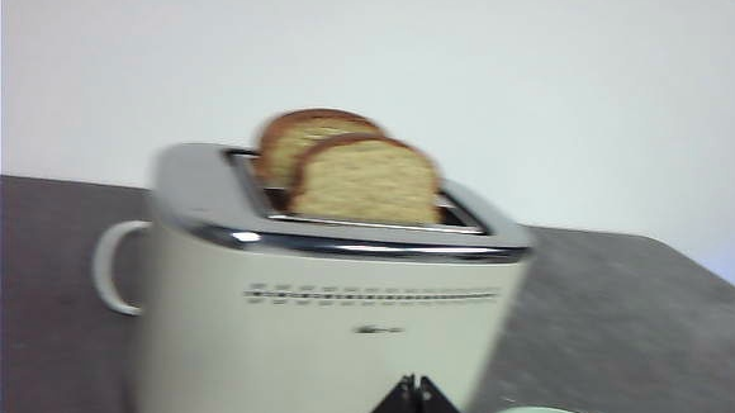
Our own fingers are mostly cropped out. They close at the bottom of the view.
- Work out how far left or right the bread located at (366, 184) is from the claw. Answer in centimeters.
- left: 3.0 centimeters
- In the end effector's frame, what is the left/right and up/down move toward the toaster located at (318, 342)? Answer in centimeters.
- left: 5.7 centimeters / down: 8.3 centimeters
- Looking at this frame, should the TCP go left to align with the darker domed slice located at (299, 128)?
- yep
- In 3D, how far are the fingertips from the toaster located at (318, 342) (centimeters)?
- 21.7 centimeters
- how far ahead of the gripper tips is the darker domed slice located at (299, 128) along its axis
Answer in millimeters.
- 282 millimeters
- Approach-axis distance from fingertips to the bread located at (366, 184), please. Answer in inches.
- 9.5 inches
